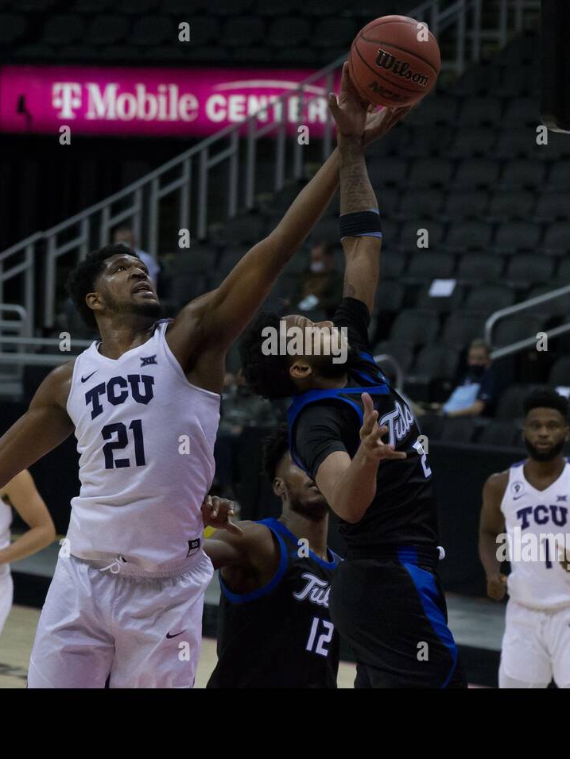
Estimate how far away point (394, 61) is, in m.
4.254
